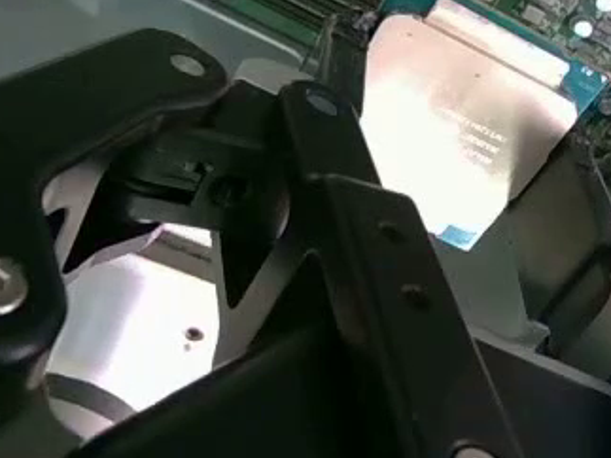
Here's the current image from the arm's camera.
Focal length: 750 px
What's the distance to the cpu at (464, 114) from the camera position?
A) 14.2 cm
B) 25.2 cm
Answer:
A
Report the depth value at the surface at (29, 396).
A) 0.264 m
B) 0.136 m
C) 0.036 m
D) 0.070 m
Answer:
D
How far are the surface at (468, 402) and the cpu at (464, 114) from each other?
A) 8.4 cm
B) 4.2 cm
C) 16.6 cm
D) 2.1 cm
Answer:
A
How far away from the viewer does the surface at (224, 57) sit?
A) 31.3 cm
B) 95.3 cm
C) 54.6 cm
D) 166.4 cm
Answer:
A
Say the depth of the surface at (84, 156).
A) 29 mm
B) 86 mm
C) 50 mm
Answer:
B
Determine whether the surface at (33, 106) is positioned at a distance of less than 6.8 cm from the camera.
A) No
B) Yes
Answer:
A
